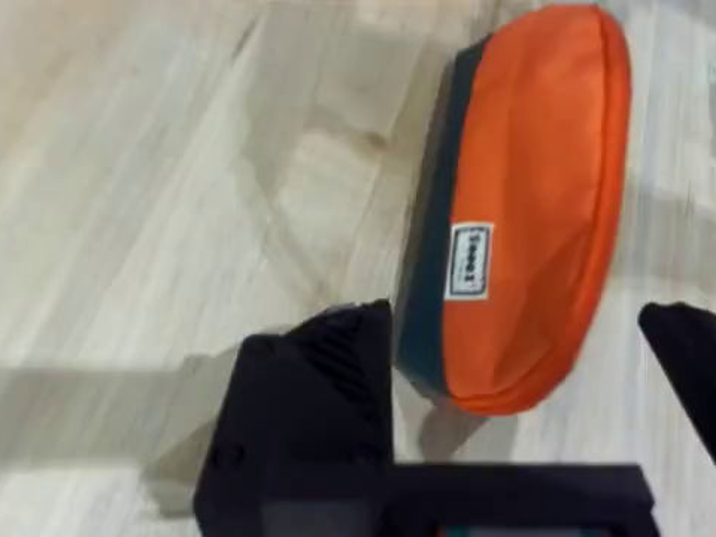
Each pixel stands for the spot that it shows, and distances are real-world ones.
What is the distance between the spot at pixel [133, 515] and the spot at pixel [406, 455], measured point to point?
120 millimeters
Could you estimate how far the spot at pixel [370, 266] is from the camera?
281 millimeters
Less than 160 millimeters from the camera: is that where the spot at pixel [406, 455] is? Return a boolean.
False
